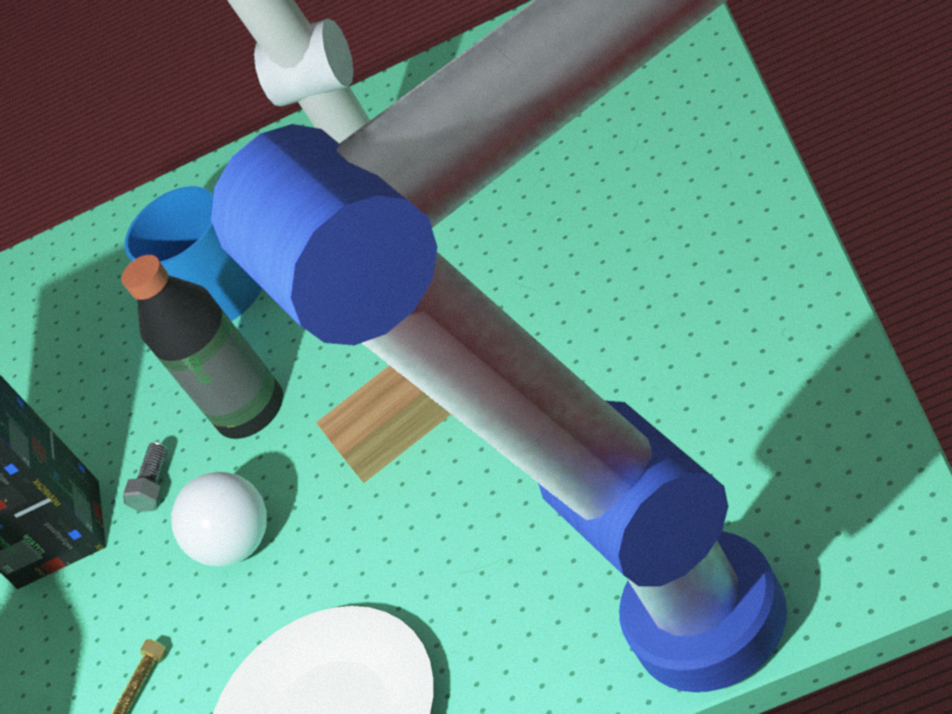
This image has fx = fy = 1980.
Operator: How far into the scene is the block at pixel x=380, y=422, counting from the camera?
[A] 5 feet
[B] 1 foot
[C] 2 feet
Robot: A
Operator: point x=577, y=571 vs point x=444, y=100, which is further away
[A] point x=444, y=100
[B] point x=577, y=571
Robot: B
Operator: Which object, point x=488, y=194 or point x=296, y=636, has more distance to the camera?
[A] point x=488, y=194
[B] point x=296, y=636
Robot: A
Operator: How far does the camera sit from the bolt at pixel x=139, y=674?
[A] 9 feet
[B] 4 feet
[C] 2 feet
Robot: B
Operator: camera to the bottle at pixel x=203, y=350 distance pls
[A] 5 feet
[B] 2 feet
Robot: A
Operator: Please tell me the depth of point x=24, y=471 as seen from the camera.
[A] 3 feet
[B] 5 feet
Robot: B
